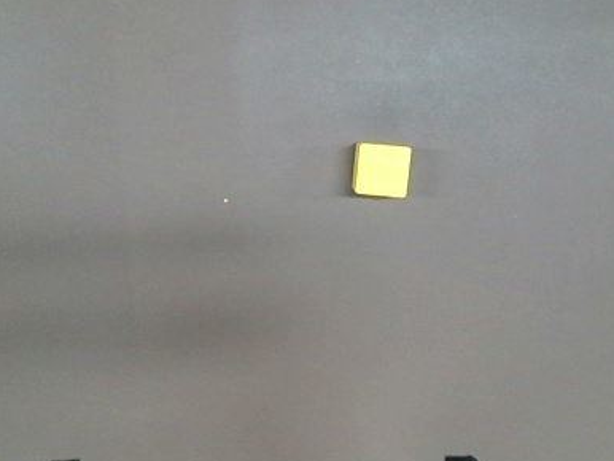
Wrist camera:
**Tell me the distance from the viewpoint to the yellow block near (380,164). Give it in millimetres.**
593 mm

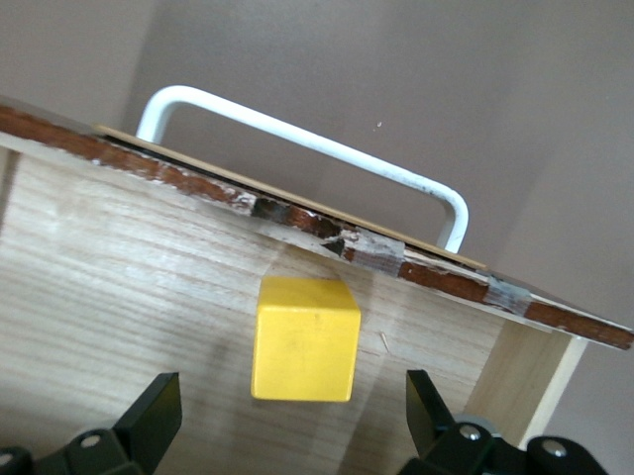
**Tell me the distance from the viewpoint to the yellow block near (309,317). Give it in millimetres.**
173 mm

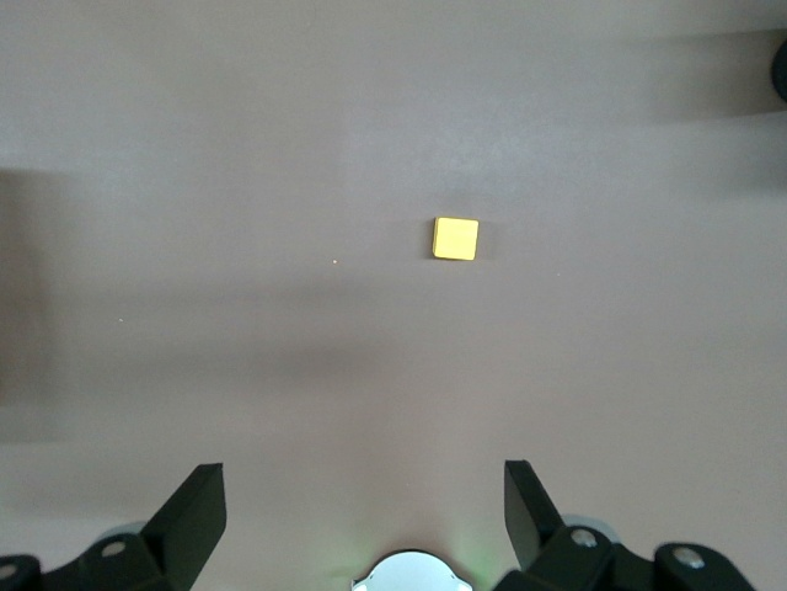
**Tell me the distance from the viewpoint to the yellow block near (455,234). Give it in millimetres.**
593 mm

